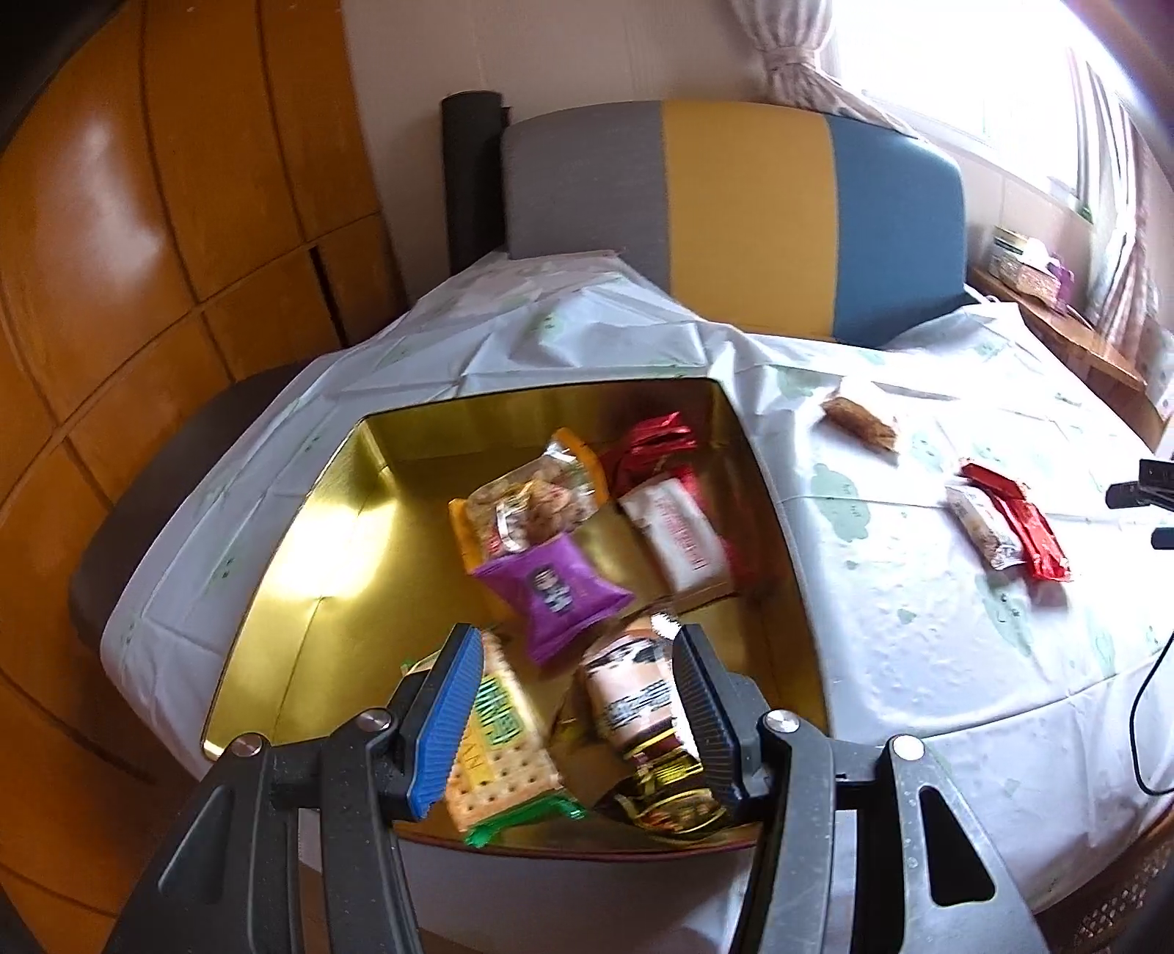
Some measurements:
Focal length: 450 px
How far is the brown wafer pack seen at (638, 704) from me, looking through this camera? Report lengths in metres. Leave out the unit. 0.155
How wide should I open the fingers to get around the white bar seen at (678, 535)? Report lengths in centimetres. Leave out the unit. 3.5
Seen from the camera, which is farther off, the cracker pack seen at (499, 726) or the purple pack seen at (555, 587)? purple pack
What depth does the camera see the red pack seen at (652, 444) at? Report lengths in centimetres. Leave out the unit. 27.6
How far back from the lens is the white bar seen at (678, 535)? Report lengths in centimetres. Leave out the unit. 23.1
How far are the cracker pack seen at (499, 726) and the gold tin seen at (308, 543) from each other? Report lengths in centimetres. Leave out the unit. 18.0
